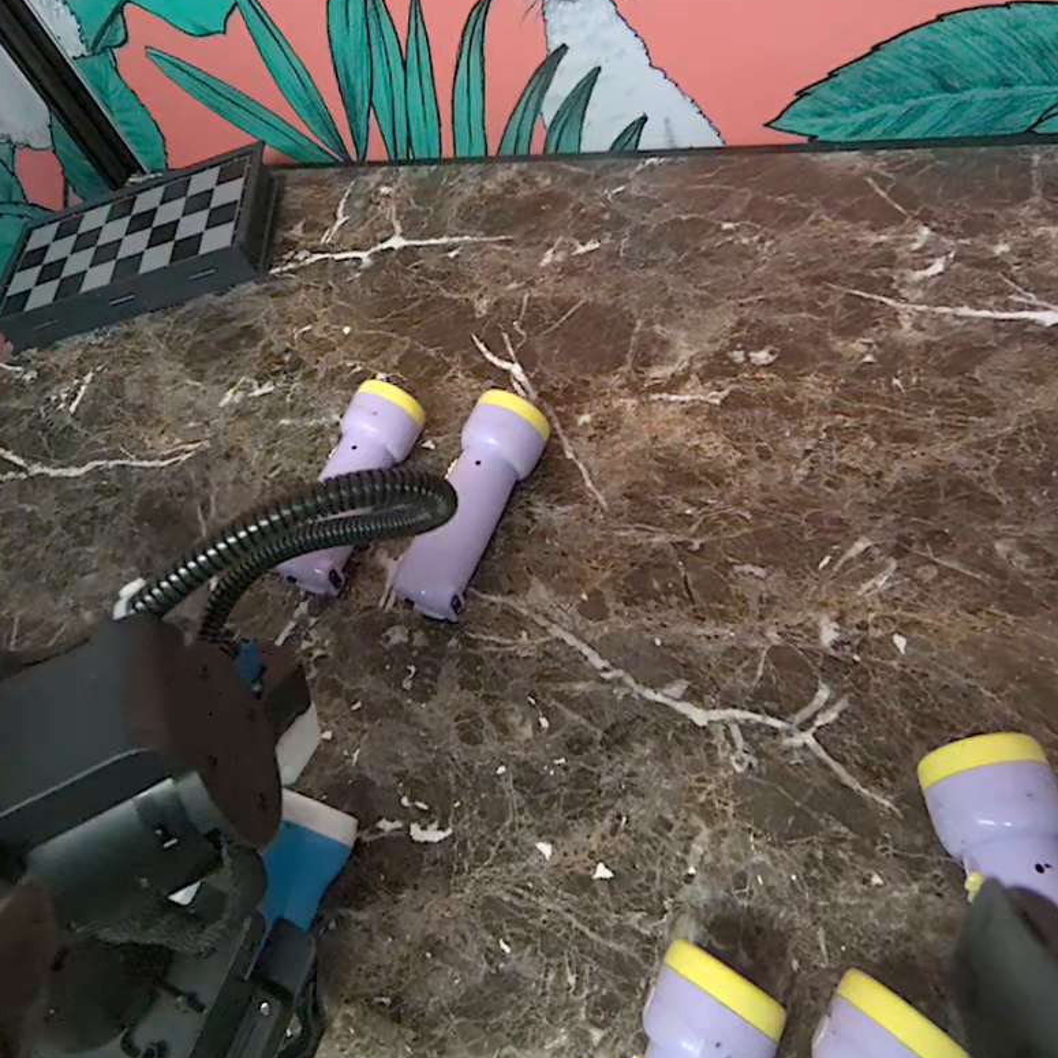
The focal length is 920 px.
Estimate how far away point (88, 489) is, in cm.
65.6
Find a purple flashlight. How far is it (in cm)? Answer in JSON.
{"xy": [991, 789], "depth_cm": 33.4}
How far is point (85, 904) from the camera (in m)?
0.233
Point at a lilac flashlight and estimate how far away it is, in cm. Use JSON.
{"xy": [508, 426], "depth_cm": 51.1}
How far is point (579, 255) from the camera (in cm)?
63.5
